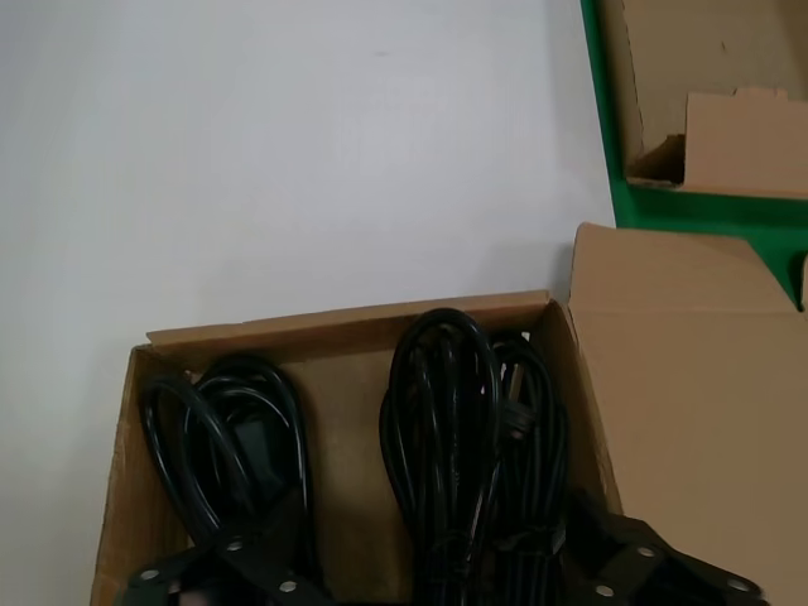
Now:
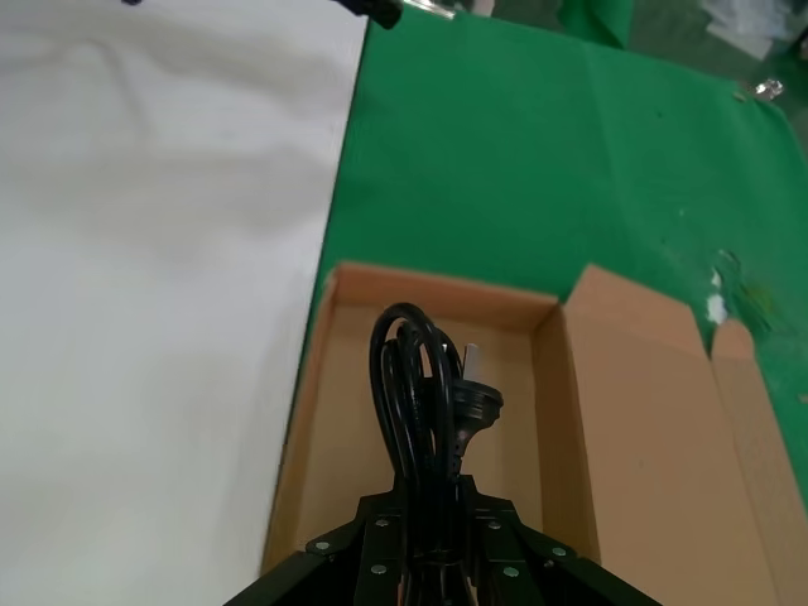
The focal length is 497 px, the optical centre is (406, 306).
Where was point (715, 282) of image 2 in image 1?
out of view
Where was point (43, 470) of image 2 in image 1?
[388, 70]
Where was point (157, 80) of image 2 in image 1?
out of view
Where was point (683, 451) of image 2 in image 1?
out of view
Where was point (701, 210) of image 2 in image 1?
out of view
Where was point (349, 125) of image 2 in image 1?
out of view
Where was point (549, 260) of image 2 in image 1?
out of view
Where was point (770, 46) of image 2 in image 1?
out of view
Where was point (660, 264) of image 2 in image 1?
out of view
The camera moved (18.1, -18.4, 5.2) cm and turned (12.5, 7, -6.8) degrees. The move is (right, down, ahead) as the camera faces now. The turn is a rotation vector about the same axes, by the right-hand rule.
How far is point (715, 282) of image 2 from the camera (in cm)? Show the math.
Same point in image 1: out of view, so can't triangulate
Estimated depth ≈ 50.2 cm
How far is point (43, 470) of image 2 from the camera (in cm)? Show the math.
Same point in image 1: (388, 70)
Lens distortion: small
Without the rotation = (388, 70) rotated by (-12.5, -7, 6.8) degrees = (350, 187)
Shift in x = 350 - 43 = 307 px
Pixels from centre = 350 - 406 = -56 px
Depth = (focal length × move right - pixels from centre × move ahead) / shift = (497 × 18.1 - (-56) × 5.2) / 307 = (8995.7 - (-291.2)) / 307 = 9286.9 / 307 = 30.3 cm
